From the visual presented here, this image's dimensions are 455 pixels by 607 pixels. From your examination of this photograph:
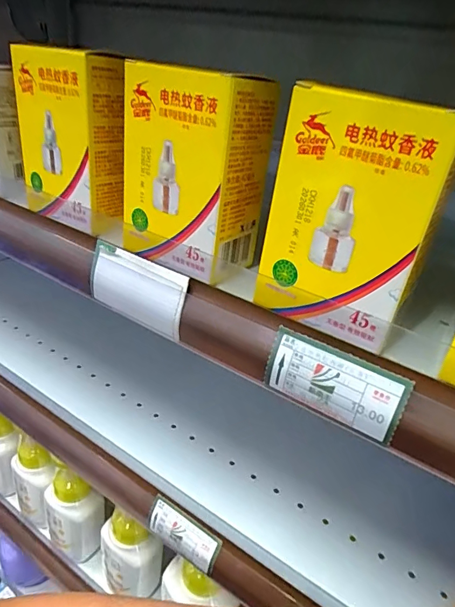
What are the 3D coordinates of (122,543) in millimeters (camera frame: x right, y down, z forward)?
(-117, 268, 474)

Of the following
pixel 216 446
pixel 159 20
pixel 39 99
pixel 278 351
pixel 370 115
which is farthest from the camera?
pixel 159 20

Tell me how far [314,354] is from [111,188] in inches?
6.34

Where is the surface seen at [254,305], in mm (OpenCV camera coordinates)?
(14, 1, 214)

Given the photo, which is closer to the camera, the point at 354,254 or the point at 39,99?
the point at 354,254

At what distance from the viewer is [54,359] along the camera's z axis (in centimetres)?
48.2

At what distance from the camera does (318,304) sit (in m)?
0.194

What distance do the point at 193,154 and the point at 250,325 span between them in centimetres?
8.9

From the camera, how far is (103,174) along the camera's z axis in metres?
0.258

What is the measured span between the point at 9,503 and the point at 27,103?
1.864 feet

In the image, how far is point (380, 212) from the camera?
0.166 meters

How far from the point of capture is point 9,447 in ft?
1.899

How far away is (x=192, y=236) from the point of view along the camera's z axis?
222 mm

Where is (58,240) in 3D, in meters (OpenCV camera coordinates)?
(-0.109, -0.041, 0.275)

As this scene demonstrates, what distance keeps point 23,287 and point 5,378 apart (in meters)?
0.124

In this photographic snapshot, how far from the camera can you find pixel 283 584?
0.296 m

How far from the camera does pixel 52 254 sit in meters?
0.285

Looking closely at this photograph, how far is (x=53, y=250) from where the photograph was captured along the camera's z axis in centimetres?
28.3

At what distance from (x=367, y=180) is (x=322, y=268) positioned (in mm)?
41

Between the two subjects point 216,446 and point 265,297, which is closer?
point 265,297

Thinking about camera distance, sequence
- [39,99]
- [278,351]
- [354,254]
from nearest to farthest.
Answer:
[354,254] → [278,351] → [39,99]

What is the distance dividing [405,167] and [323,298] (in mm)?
64

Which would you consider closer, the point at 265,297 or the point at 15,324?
the point at 265,297
